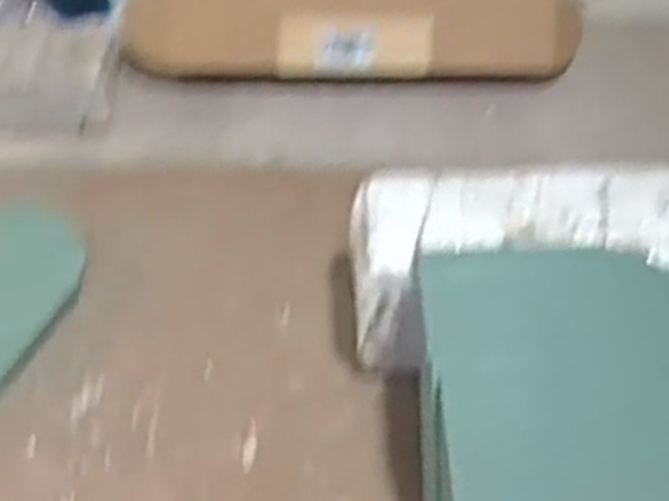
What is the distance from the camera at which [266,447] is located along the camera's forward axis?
2.302ft

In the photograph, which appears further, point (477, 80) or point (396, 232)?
point (477, 80)

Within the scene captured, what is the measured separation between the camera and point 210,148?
3.289 ft

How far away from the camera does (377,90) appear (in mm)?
1065

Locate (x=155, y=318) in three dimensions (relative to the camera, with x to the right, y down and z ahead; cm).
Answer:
(-13.4, 5.1, 80.5)

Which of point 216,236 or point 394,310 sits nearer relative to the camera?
point 394,310

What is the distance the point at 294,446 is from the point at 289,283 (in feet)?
0.58

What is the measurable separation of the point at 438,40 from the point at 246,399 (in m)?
0.47

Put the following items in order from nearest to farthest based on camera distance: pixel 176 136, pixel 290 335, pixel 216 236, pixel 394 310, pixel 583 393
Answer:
pixel 583 393, pixel 394 310, pixel 290 335, pixel 216 236, pixel 176 136

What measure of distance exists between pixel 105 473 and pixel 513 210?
318mm

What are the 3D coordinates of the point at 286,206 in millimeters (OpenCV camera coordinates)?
(-42, -38, 933)

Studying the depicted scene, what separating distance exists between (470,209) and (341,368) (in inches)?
5.56

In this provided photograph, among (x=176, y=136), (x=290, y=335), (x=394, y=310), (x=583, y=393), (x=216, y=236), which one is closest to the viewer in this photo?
(x=583, y=393)

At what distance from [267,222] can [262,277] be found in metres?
0.08

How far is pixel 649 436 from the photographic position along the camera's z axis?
0.57 metres

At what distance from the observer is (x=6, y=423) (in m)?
0.71

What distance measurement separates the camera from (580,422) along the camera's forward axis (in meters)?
0.57

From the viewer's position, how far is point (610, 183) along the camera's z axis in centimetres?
74.2

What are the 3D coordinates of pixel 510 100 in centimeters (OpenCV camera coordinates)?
(16.6, -14.4, 106.4)

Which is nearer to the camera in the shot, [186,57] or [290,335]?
[290,335]

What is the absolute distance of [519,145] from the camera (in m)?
1.00

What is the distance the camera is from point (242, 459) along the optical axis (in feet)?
2.28

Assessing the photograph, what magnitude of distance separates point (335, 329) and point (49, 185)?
0.33 metres
